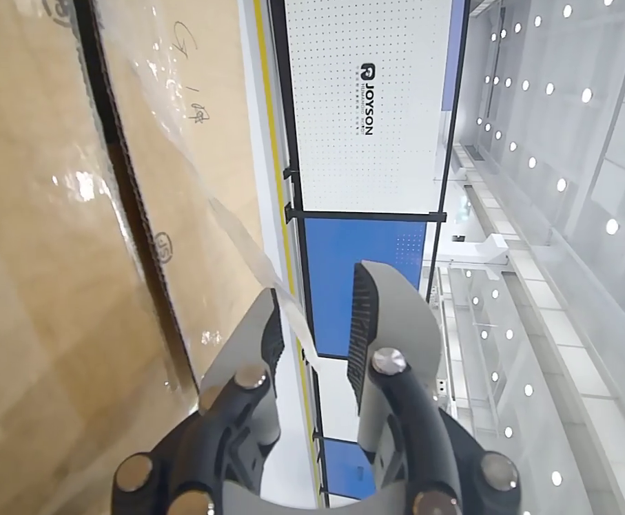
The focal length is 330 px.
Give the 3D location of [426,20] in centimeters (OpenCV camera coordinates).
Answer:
(63.4, -132.0, 183.1)

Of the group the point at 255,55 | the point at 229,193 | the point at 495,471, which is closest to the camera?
the point at 495,471

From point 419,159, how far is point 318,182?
744 millimetres

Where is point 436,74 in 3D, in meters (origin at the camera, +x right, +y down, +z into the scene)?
(0.723, -1.065, 1.931)

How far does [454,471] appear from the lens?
61 mm

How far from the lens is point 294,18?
2.05m

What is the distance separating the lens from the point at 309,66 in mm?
2144

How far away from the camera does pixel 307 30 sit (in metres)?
2.06

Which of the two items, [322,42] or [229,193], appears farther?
[322,42]

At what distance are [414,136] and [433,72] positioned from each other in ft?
1.24

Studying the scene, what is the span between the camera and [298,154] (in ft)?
7.97

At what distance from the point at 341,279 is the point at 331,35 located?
5.721 feet

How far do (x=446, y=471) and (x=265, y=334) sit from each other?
0.06 meters

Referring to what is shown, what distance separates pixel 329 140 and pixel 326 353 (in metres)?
1.99

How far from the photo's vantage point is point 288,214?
2.57m

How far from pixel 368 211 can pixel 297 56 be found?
112.0 centimetres

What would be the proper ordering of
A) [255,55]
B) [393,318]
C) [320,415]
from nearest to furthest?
[393,318]
[255,55]
[320,415]

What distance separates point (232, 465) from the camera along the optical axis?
0.228ft

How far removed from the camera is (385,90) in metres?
2.06

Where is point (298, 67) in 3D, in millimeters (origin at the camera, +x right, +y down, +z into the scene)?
(-97, -1197, 2170)

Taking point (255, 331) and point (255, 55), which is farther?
point (255, 55)

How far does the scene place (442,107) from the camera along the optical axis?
2.00m
